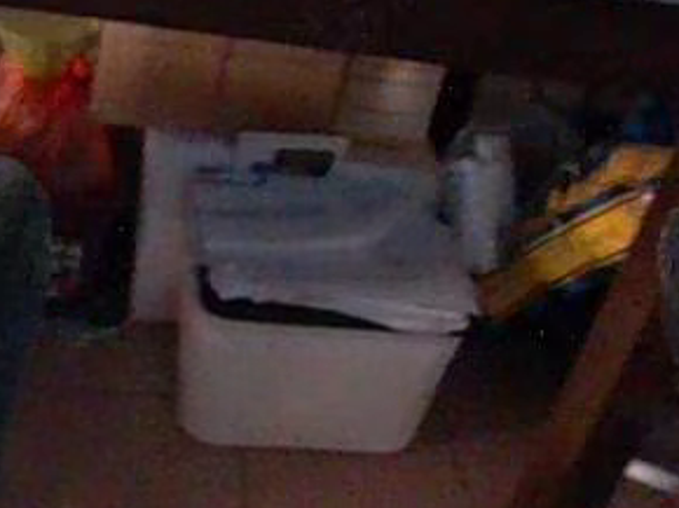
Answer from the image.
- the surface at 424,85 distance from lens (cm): 122.6
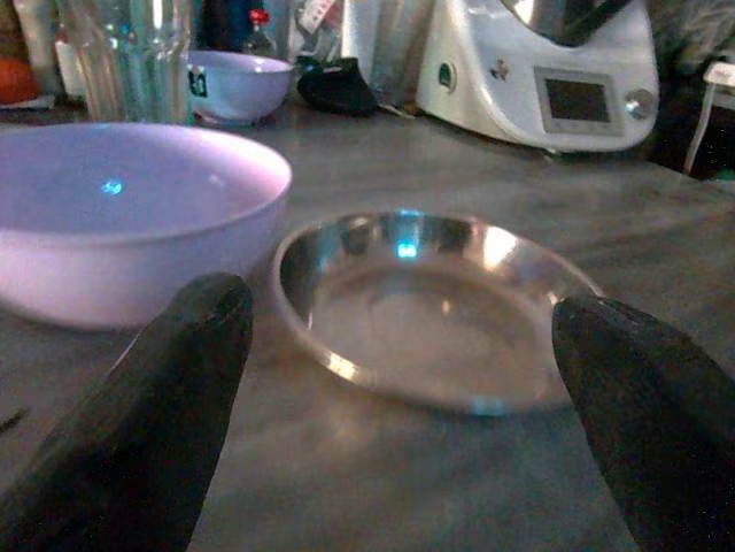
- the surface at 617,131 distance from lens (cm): 56.8
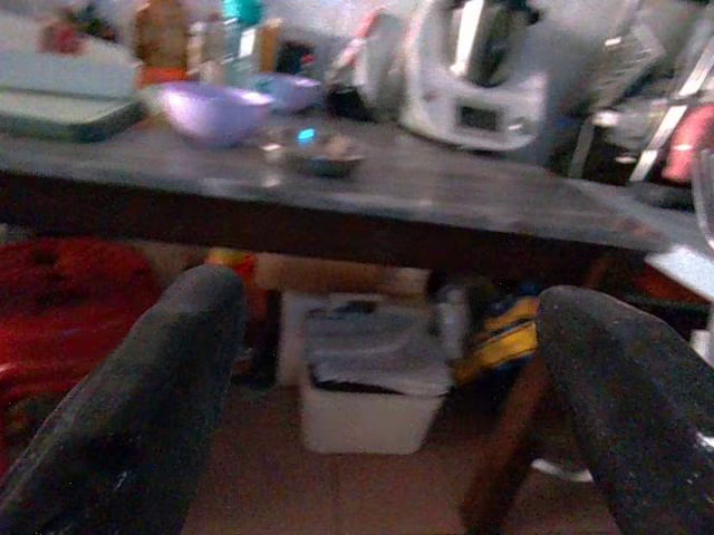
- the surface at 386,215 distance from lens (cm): 52.4
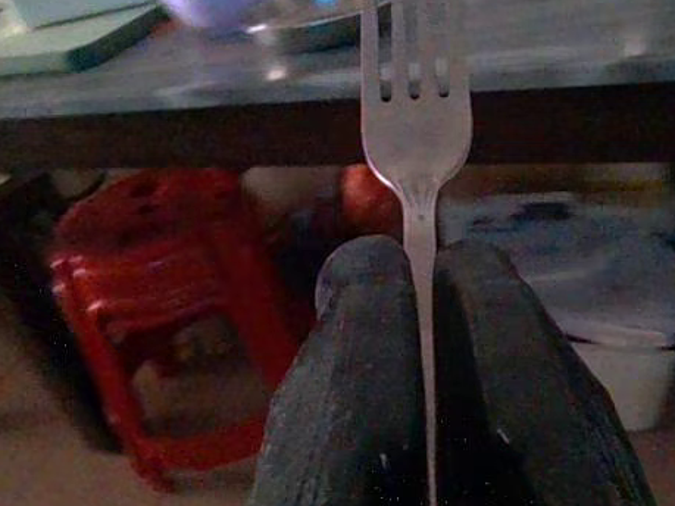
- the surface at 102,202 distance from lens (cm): 95.5
